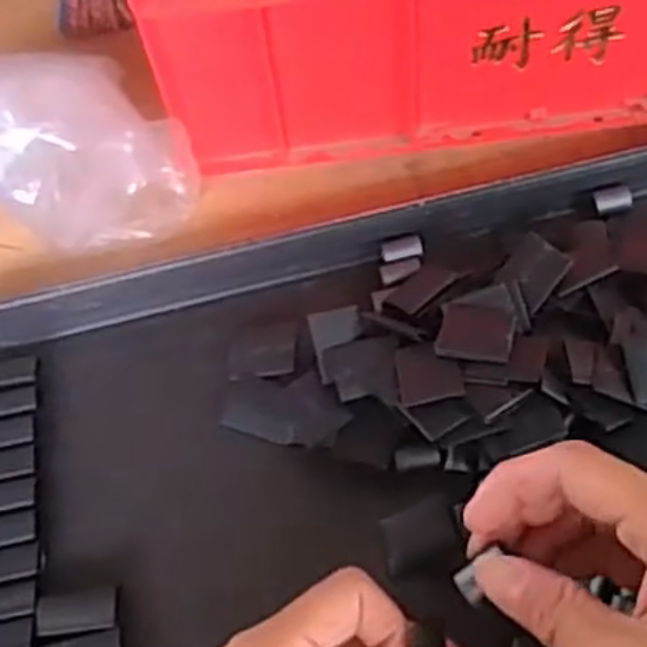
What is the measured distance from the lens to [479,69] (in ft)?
1.565

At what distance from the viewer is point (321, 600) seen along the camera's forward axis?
33.8cm

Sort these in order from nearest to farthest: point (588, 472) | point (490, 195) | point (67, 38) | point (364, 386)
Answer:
point (588, 472), point (364, 386), point (490, 195), point (67, 38)

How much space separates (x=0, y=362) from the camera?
472 mm

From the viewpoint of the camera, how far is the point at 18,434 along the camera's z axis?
0.453 m

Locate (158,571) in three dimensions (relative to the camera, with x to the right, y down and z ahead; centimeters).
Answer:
(-6.8, 10.1, 42.1)

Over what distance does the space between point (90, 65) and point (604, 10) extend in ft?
0.906

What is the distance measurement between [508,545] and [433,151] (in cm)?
24.3

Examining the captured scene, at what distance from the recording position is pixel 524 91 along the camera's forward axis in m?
0.494

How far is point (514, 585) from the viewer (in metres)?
0.328

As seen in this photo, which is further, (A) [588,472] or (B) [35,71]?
(B) [35,71]

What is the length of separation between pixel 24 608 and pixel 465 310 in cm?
21.9

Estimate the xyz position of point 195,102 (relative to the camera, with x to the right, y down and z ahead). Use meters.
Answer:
(-0.064, -0.111, 0.476)

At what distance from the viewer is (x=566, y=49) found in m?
0.470

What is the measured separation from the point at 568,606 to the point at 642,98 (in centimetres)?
29.8

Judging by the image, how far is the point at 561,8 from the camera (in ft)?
1.475

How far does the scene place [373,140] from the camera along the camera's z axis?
20.15 inches

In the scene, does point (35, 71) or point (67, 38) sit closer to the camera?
point (35, 71)

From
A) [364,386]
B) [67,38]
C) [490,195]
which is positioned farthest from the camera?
[67,38]

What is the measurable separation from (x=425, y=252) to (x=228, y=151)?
121 millimetres

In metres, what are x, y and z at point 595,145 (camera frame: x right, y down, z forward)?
(0.151, -0.099, 0.519)

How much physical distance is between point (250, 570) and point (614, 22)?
1.010 feet
